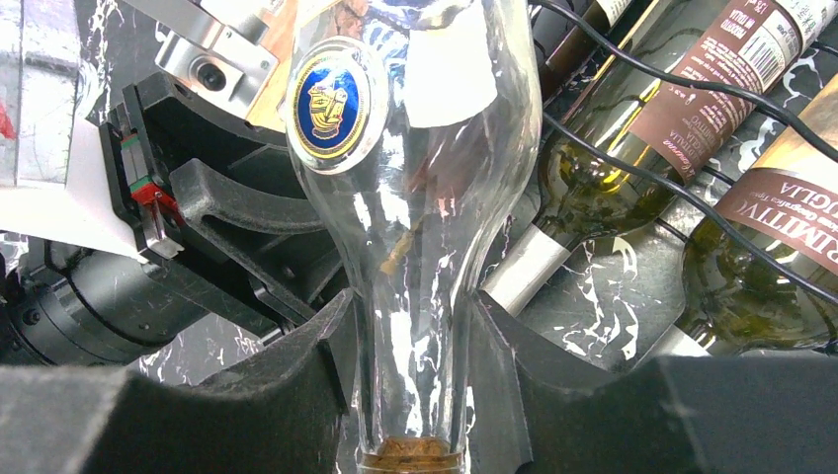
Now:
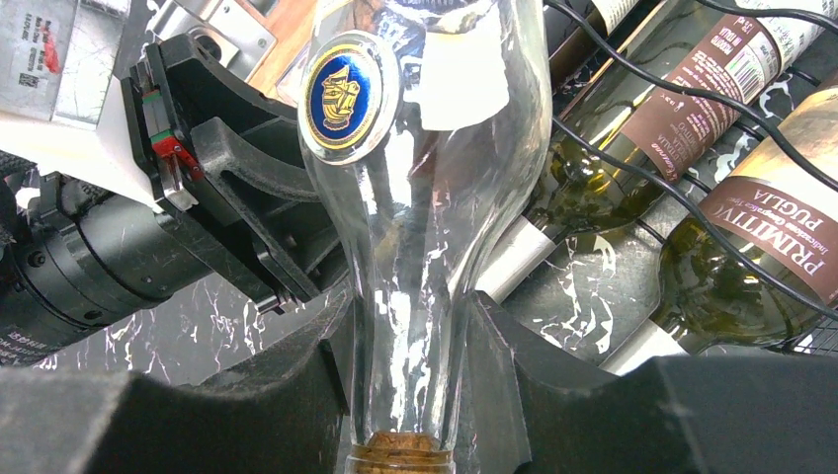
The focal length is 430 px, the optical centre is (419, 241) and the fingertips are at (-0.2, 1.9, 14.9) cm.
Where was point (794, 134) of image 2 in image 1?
[821, 118]
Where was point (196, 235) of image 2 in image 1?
[187, 280]
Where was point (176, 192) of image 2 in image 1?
[159, 241]
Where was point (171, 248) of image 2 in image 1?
[165, 293]
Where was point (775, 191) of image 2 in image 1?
[803, 182]
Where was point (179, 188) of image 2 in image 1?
[161, 236]
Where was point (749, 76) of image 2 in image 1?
[767, 59]
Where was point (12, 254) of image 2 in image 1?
[6, 314]
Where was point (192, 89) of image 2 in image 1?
[174, 127]
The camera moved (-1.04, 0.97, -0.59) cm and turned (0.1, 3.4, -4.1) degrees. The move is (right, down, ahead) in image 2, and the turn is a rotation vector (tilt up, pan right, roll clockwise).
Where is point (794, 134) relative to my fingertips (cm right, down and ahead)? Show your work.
In image 1: (821, 118)
Lens distortion: small
Without the rotation = (821, 118) rotated by (-0.1, -3.4, 4.1) degrees = (783, 152)
Parallax in y = 152 - 134 = 18 px
Pixels from centre = 152 - 241 = -89 px
Depth = (focal length * move down - pixels from centre * move ahead) / parallax = (430 * 0.97 - (-89) * (-0.59)) / 18 = (417.1 - 52.51) / 18 = 364.59 / 18 = 20.3 cm
Right of the camera ≈ 17.9 cm
Down from the camera ≈ -5.1 cm
From the fingertips = (right, down, depth) - fingertips = (17.9, -5.1, 20.3) - (-0.2, 1.9, 14.9) = (18.1, -7.0, 5.4) cm
Between the fingers? no
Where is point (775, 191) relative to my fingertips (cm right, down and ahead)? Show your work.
In image 1: (803, 182)
Lens distortion: small
Without the rotation = (803, 182) rotated by (-0.1, -3.4, 4.1) degrees = (762, 211)
Parallax in y = 211 - 191 = 20 px
Pixels from centre = 211 - 241 = -30 px
Depth = (focal length * move down - pixels from centre * move ahead) / parallax = (430 * 0.97 - (-30) * (-0.59)) / 20 = (417.1 - 17.7) / 20 = 399.4 / 20 = 20.0 cm
Right of the camera ≈ 16.8 cm
Down from the camera ≈ -2.4 cm
From the fingertips = (right, down, depth) - fingertips = (16.8, -2.4, 20.0) - (-0.2, 1.9, 14.9) = (17.0, -4.3, 5.1) cm
Between the fingers? no
